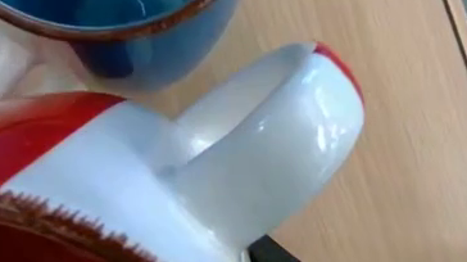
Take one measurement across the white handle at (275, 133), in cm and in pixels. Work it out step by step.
True span ≈ 4.2 cm
Edge pixels: (186, 203), (348, 78)
Apparent span = √((348 - 186)² + (203 - 78)²) = 205 px
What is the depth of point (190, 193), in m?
0.078
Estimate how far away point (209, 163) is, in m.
0.077
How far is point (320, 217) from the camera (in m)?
0.198
